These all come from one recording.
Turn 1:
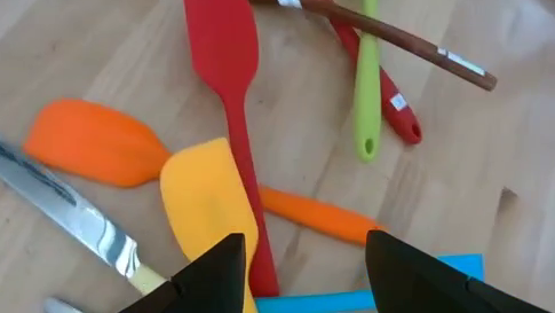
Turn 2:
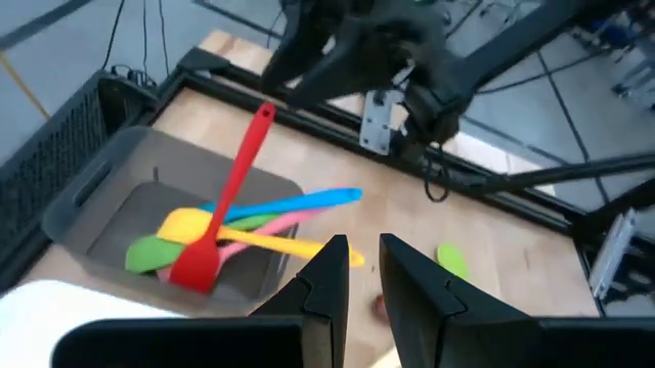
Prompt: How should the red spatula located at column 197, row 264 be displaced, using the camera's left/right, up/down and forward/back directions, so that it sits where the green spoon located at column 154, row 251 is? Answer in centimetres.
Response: left 4.7, up 1.0 and forward 1.0

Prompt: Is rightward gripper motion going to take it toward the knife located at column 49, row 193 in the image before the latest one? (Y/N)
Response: N.

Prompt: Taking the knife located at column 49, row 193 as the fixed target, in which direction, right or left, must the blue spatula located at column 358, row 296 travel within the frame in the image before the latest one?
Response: left

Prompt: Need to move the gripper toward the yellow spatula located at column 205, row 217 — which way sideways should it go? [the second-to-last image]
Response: left

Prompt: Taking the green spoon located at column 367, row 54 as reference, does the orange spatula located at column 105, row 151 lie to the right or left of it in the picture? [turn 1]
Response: left

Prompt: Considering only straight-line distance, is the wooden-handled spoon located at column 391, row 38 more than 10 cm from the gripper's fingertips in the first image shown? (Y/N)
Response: Y.

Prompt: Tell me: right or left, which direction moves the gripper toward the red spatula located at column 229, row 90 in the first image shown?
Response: left

